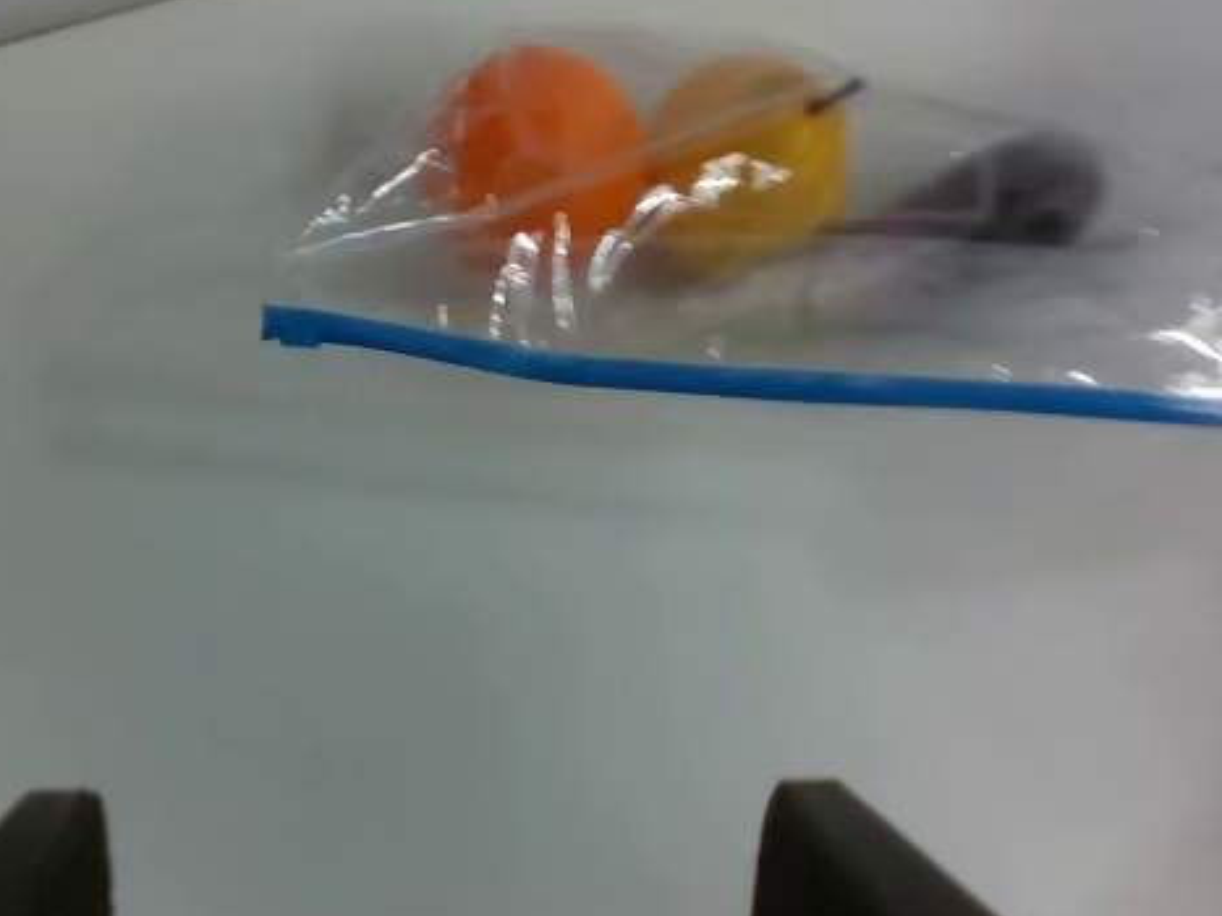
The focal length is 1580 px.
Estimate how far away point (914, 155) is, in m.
0.60
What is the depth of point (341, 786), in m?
0.49
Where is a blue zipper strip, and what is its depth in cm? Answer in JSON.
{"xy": [294, 325], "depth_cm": 43.5}
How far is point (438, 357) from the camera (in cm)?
44.1
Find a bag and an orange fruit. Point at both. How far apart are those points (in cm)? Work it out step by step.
Bag: at (608, 208), depth ≈ 53.0 cm
Orange fruit: at (537, 134), depth ≈ 51.5 cm
Difference in the image plane ≈ 3.2 cm
Depth difference = 53.0 - 51.5 = 1.5 cm
Straight-line distance = √(difference in the image plane² + depth difference²) = √(3.2² + 1.5²) = 3.5 cm
